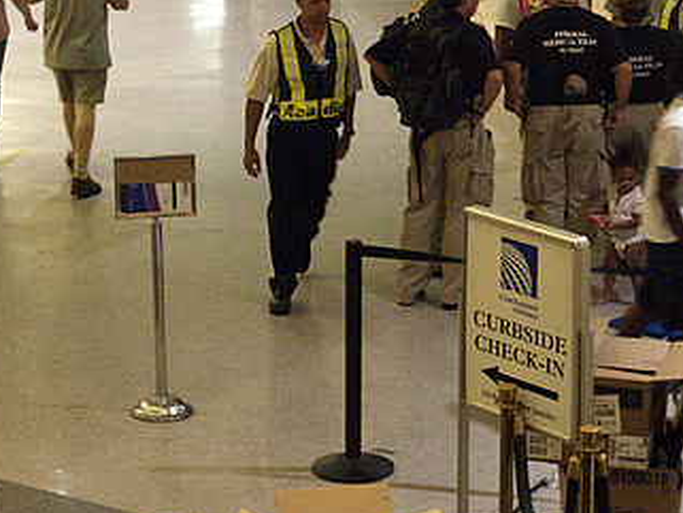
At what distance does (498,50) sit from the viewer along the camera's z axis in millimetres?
10756

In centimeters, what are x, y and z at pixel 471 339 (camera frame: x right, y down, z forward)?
(42, 27, 679)

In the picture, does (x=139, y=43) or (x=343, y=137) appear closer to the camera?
(x=343, y=137)

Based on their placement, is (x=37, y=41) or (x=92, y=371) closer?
(x=92, y=371)

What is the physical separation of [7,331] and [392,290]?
1966 mm

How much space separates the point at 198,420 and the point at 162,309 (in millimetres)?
499

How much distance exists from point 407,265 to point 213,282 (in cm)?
100

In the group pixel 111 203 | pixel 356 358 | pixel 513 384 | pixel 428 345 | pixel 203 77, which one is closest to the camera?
pixel 513 384

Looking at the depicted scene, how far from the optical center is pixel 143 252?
11.2 m

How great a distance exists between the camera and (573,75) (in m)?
10.1

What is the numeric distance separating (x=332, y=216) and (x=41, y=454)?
3.43m

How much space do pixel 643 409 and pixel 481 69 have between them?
9.82ft

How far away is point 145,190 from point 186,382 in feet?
3.19

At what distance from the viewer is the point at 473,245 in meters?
6.76

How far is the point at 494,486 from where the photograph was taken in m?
8.41

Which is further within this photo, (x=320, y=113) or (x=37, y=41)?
(x=37, y=41)

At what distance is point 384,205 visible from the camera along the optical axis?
11971 mm

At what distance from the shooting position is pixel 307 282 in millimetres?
10813

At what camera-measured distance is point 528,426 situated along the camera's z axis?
6539 mm

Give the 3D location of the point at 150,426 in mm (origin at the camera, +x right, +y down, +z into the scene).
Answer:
(-810, 720, 9024)

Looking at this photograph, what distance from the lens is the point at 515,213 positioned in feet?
37.9

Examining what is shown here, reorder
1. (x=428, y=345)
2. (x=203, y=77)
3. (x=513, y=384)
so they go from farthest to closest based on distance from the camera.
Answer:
(x=203, y=77)
(x=428, y=345)
(x=513, y=384)

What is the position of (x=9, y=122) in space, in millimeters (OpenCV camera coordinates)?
(-2151, -872, 13760)
